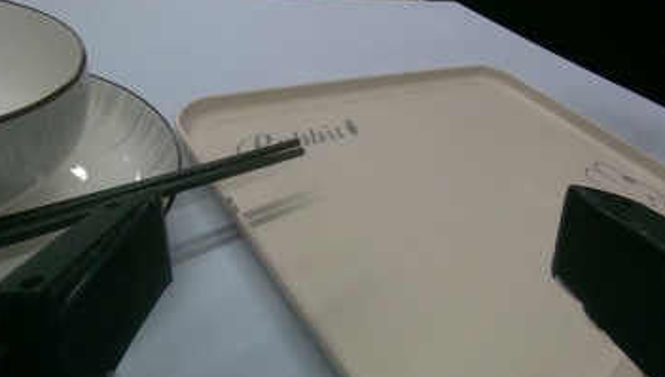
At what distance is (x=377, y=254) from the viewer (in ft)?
0.714

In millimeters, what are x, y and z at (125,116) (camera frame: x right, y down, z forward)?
(-111, -39, 215)

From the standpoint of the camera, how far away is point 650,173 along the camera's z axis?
0.377m

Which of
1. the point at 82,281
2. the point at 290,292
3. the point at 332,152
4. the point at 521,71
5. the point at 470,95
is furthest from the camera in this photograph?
the point at 521,71

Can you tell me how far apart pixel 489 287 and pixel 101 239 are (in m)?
0.202

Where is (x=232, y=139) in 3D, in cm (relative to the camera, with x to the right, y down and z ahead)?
(-6.4, -3.1, 25.8)

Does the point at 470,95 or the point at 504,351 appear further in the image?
the point at 470,95

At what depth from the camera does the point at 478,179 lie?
0.299m

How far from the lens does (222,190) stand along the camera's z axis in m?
0.213

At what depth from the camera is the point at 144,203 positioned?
0.082 meters

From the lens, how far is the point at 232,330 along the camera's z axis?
0.549ft

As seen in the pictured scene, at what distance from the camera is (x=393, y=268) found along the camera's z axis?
214mm

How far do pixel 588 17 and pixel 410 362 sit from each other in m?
0.973

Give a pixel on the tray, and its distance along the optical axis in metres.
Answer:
(449,233), 0.246 metres

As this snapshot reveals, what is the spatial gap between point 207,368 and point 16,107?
0.143 metres

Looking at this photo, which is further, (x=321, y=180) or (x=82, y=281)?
(x=321, y=180)

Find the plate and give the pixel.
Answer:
(122, 152)

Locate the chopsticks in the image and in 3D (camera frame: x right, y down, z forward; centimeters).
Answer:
[205, 175], at (-5.7, -0.6, 18.1)

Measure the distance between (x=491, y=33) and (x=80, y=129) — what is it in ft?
1.999

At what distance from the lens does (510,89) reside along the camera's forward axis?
0.451m
